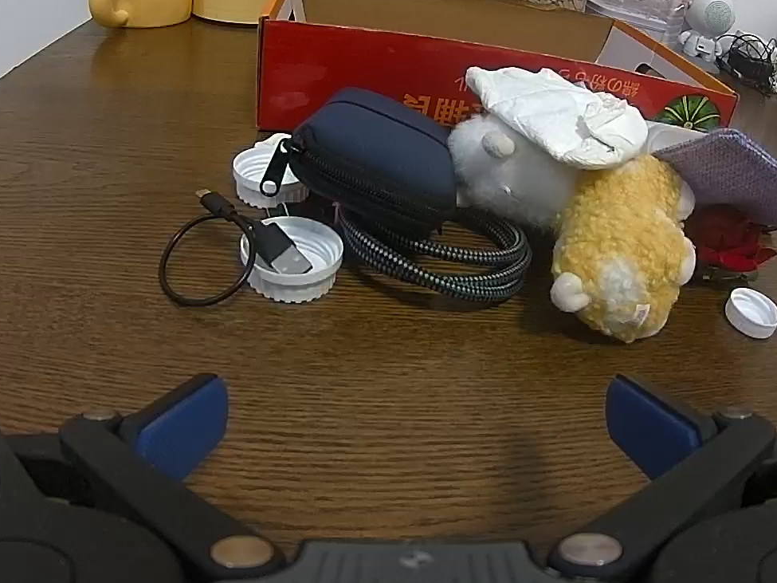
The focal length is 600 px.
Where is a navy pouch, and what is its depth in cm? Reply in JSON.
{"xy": [366, 154], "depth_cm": 22.9}
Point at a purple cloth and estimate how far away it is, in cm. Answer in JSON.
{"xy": [729, 168], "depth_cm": 23.7}
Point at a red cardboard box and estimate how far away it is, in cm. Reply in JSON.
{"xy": [406, 42], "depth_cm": 33.3}
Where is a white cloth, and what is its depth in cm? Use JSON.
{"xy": [587, 128], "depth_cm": 25.1}
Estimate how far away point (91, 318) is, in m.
0.199
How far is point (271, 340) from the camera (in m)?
0.209
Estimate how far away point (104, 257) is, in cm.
23.0
